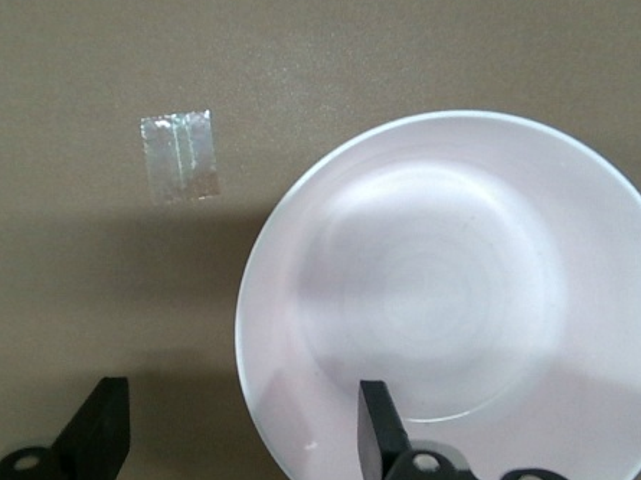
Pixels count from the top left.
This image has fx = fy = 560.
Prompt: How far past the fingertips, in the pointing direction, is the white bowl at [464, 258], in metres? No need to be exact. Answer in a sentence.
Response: The forward offset of the white bowl at [464, 258] from the gripper's fingertips along the gripper's pointing direction is 0.03 m.

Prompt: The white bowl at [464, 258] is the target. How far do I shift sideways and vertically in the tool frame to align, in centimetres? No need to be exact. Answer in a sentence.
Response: To line the gripper up with the white bowl at [464, 258] in its own frame, it should move 7 cm to the right and 4 cm up.

